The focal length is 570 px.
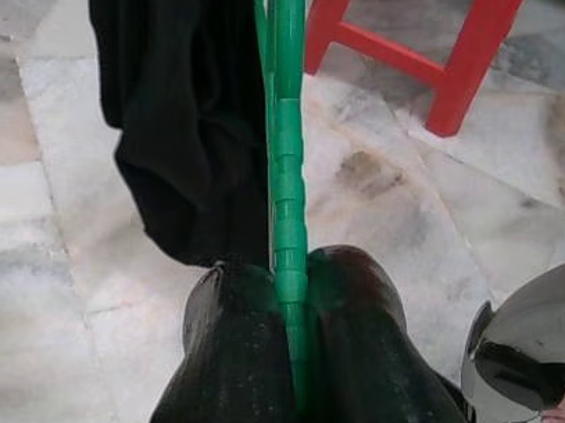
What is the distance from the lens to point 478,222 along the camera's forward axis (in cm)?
102.2

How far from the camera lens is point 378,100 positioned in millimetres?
1120

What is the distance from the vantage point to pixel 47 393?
796 mm

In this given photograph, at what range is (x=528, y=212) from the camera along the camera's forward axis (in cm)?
104.5

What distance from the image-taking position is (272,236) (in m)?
0.093

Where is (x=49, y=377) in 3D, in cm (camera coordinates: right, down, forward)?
(-35.3, 25.2, 80.5)

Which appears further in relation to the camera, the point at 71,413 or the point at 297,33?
the point at 71,413

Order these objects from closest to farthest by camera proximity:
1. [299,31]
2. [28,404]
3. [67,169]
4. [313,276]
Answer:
[313,276], [299,31], [28,404], [67,169]

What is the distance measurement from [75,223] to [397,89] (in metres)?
0.668

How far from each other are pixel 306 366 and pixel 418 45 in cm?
120.8

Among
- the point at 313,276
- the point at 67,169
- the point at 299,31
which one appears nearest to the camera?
the point at 313,276

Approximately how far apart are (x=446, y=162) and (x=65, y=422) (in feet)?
2.609

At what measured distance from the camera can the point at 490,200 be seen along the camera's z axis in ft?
3.435

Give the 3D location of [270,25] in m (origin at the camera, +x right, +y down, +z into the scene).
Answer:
(-0.002, -0.034, 0.106)

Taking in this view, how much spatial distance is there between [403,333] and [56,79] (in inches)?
43.45

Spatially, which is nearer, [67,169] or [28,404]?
[28,404]

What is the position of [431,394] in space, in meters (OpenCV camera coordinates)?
(0.017, 0.021, 0.062)

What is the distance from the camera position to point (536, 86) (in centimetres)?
119.2

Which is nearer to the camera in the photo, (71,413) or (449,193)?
(71,413)

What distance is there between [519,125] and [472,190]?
19.5cm

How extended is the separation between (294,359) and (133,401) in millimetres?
807

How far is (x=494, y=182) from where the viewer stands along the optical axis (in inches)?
41.97

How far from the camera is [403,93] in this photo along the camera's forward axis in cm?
113.5
